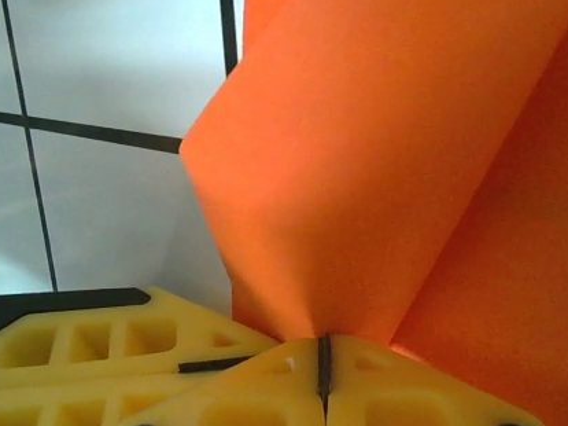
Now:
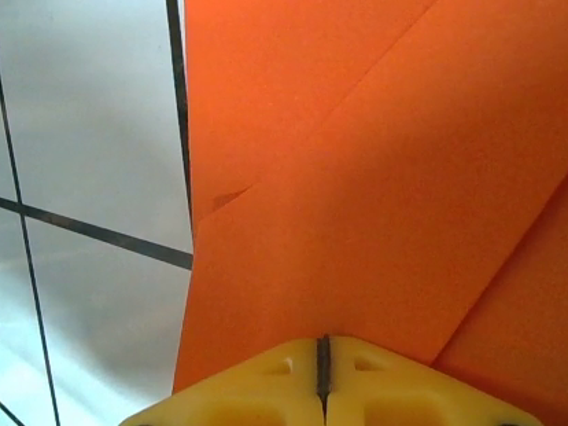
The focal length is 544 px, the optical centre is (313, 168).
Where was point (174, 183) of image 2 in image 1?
[212, 73]
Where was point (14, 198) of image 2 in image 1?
[18, 111]
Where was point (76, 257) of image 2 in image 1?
[91, 166]
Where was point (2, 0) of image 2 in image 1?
out of view
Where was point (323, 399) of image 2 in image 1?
on the gripper
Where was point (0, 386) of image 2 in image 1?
out of view
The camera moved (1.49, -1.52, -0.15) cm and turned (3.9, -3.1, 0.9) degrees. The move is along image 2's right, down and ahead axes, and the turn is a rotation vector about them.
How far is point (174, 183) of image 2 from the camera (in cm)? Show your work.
Match in image 1: (212, 73)
Lens distortion: small
Corrected for the turn = (212, 73) rotated by (-3.9, 3.1, -0.9) degrees = (242, 113)
Parallax in y = 113 - 183 = -70 px
Pixels from centre = 113 - 168 = -55 px
Depth = (focal length · move down - pixels from centre · move ahead) / parallax = (544 · (-1.52) - (-55) · (-0.15)) / (-70) = (-826.88 - 8.25) / (-70) = -835.13 / (-70) = 11.9 cm
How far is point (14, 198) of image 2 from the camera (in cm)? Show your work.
Match in image 1: (18, 111)
Lens distortion: small
Corrected for the turn = (18, 111) rotated by (-3.9, 3.1, -0.9) degrees = (56, 154)
Parallax in y = 154 - 198 = -44 px
Pixels from centre = 154 - 168 = -14 px
Depth = (focal length · move down - pixels from centre · move ahead) / parallax = (544 · (-1.52) - (-14) · (-0.15)) / (-44) = (-826.88 - 2.1) / (-44) = -828.98 / (-44) = 18.8 cm
